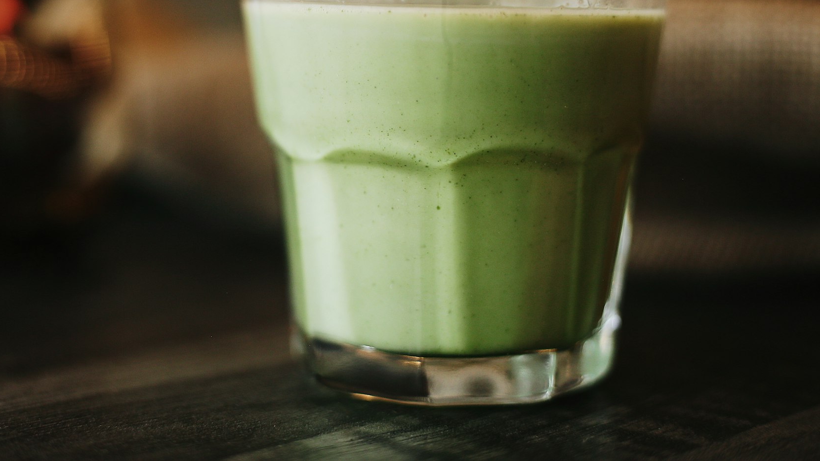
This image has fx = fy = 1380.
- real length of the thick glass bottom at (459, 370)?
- ~60 millimeters
